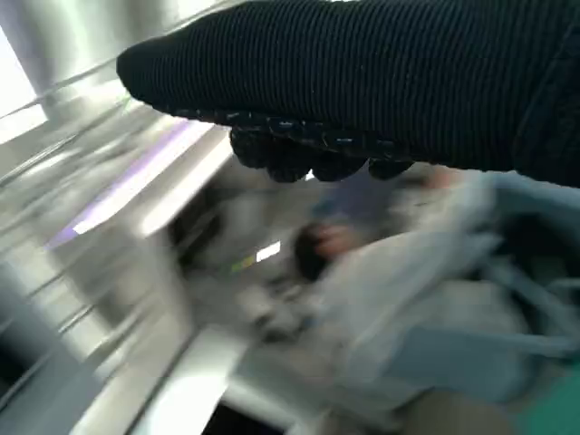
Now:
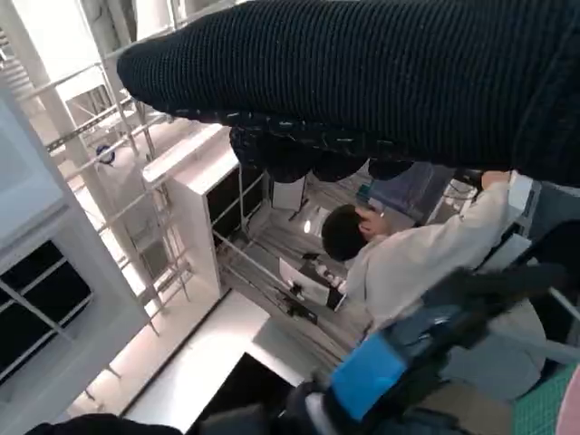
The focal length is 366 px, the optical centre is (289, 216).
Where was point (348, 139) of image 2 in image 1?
on the gripper
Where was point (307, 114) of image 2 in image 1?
on the gripper
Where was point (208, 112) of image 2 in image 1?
on the gripper
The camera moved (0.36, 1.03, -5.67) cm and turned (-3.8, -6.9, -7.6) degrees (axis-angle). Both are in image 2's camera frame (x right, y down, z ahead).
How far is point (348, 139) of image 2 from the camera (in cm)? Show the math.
Same point in image 1: it moves with the camera, so can't triangulate
Estimated depth ≈ 7.7 cm
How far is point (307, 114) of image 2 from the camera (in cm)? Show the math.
Same point in image 1: it moves with the camera, so can't triangulate
Estimated depth ≈ 7.6 cm
